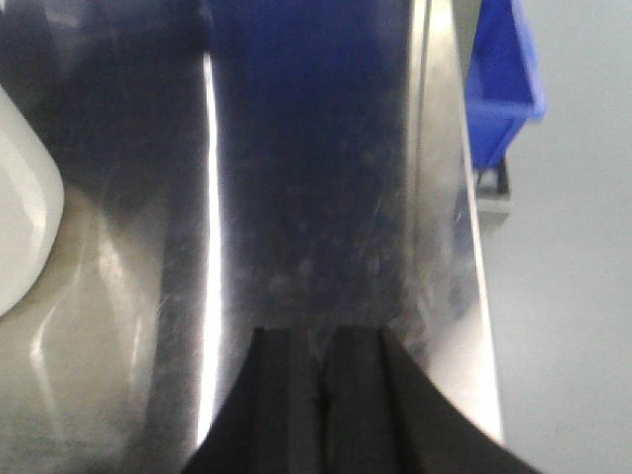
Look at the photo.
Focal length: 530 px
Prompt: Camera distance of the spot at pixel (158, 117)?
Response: It's 353 millimeters away.

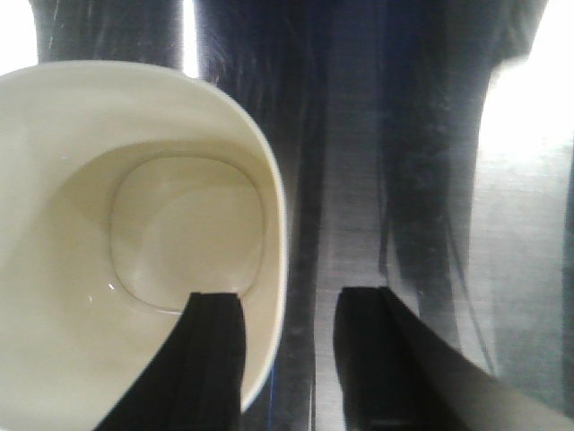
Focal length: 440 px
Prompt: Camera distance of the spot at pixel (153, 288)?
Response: It's 275 millimeters away.

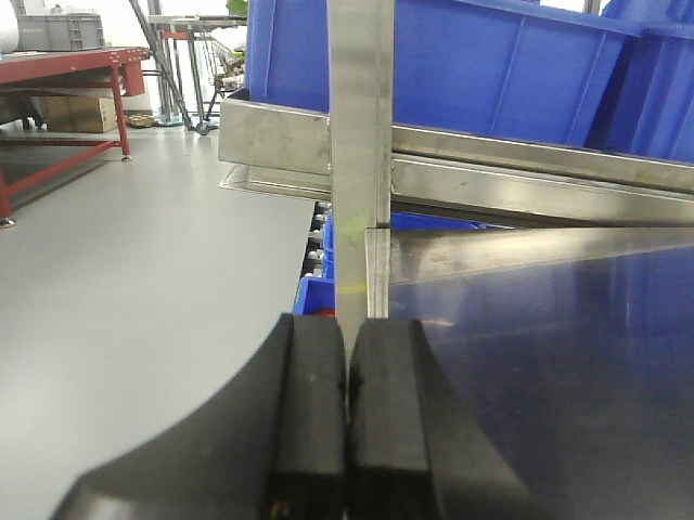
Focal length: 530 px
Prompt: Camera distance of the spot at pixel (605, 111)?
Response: It's 727 millimeters away.

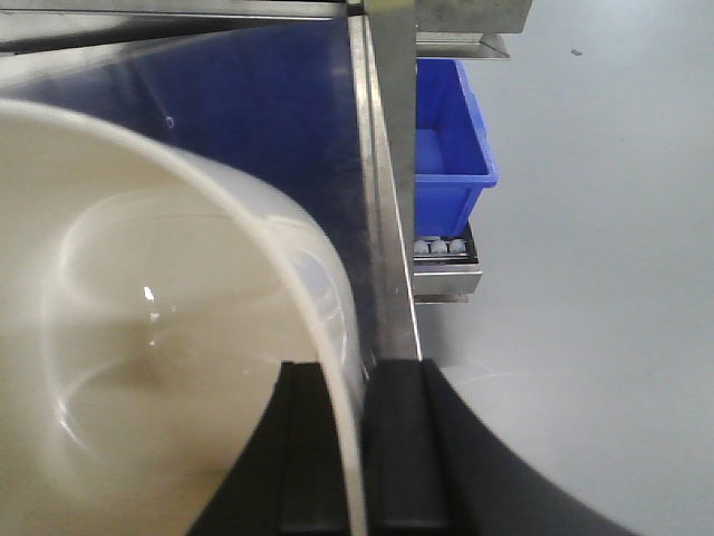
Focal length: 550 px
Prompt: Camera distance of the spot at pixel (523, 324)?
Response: It's 1181 millimeters away.

